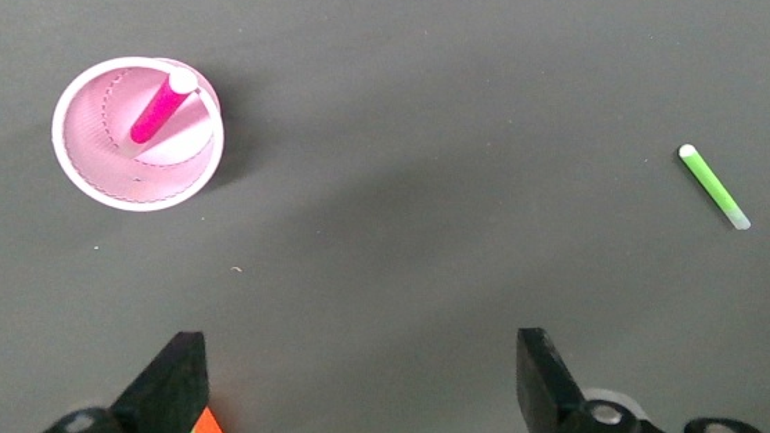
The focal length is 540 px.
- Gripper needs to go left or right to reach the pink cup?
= left
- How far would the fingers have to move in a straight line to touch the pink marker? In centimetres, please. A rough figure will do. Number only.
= 24
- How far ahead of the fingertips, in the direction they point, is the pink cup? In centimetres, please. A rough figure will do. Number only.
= 21
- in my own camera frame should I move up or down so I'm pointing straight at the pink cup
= up
